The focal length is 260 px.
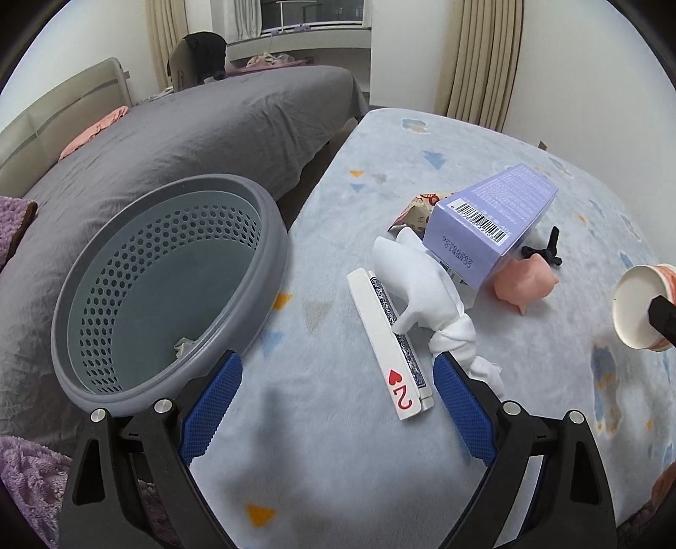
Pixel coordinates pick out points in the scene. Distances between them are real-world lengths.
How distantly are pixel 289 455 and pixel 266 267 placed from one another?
4.38 inches

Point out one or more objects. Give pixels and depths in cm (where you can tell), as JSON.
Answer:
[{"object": "pink pig toy", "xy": [526, 283], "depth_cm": 14.4}, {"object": "grey cover", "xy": [190, 139], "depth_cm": 36.6}, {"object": "playing card pack", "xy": [393, 342], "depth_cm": 12.8}, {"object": "white knotted cloth", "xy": [427, 287], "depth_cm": 12.3}, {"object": "purple box", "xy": [490, 220], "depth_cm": 11.7}, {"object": "purple fluffy throw", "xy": [17, 216]}]

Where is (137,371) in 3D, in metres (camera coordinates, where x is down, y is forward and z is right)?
(0.115, 0.246, -0.260)

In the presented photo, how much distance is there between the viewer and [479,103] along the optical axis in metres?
1.296

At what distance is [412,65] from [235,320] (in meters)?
2.101

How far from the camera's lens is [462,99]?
4.423 ft

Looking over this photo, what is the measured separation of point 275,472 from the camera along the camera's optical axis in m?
0.104

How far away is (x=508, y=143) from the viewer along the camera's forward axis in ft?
1.262

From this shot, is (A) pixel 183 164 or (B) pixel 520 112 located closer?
(A) pixel 183 164

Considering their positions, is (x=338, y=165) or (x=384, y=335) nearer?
(x=384, y=335)

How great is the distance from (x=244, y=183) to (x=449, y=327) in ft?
0.695

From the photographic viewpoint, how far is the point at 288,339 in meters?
0.151

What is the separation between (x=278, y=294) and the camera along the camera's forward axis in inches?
6.69

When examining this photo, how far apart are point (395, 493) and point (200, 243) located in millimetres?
340

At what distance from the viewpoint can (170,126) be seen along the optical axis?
1.362ft

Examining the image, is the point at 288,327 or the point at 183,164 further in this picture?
the point at 183,164

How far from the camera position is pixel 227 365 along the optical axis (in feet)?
0.312

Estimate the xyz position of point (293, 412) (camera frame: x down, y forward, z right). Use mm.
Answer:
(69, 124, -24)
